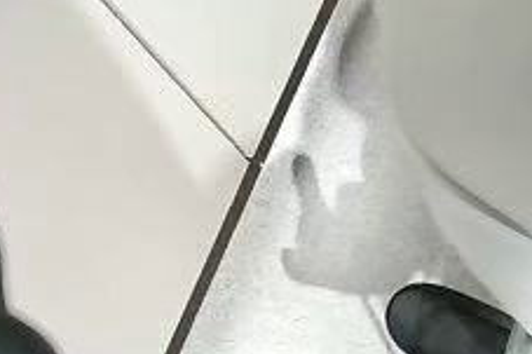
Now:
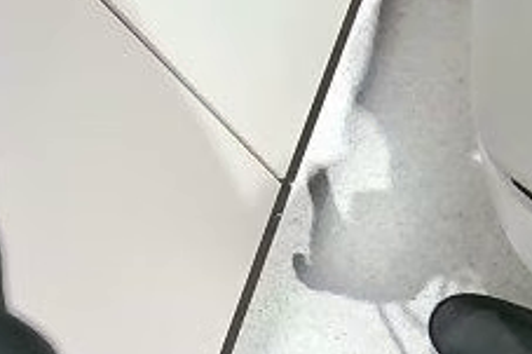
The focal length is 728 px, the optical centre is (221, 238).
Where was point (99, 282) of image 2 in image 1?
[50, 246]
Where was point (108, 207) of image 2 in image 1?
[63, 171]
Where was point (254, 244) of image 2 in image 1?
[217, 223]
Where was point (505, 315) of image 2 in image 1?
[456, 306]
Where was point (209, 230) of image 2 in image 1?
[170, 204]
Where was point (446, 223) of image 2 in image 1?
[410, 215]
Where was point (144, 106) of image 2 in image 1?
[105, 71]
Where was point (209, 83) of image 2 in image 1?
[177, 54]
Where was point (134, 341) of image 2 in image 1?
[85, 309]
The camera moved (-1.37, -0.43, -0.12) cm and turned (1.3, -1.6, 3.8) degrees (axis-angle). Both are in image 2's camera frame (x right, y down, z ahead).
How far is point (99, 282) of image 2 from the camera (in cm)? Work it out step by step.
In image 1: (50, 246)
Lens distortion: small
Without the rotation = (50, 246) rotated by (-1.3, 1.6, -3.8) degrees = (73, 273)
Shift in x = 73 - 99 = -26 px
Pixels from centre = 73 - 221 = -148 px
Depth = (focal length * move right - pixels from centre * move ahead) / shift = (728 * (-1.37) - (-148) * (-0.12)) / (-26) = (-997.36 - 17.76) / (-26) = -1015.12 / (-26) = 39.0 cm
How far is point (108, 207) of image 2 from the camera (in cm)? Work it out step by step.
In image 1: (63, 171)
Lens distortion: small
Without the rotation = (63, 171) rotated by (-1.3, 1.6, -3.8) degrees = (81, 198)
Shift in x = 81 - 108 = -27 px
Pixels from centre = 81 - 221 = -140 px
Depth = (focal length * move right - pixels from centre * move ahead) / shift = (728 * (-1.37) - (-140) * (-0.12)) / (-27) = (-997.36 - 16.8) / (-27) = -1014.16 / (-27) = 37.6 cm
